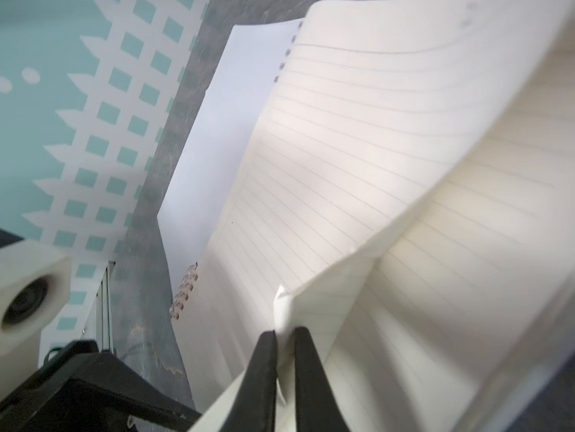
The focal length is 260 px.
Operator: what sideways direction should the lined page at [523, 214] move in to be centred in the image horizontally?
A. right
B. left
Robot: B
Operator: which vertical way in the frame should the gripper move to line up with the notebook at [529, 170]?
A. down
B. up
Robot: B
Operator: Which horizontal direction, as seen in the wrist camera image, should the notebook be moved so it's aligned with the gripper?
A. left
B. right
Robot: A
Operator: Avoiding the lined page: gripper up or down in frame?
A. down
B. up
Robot: A
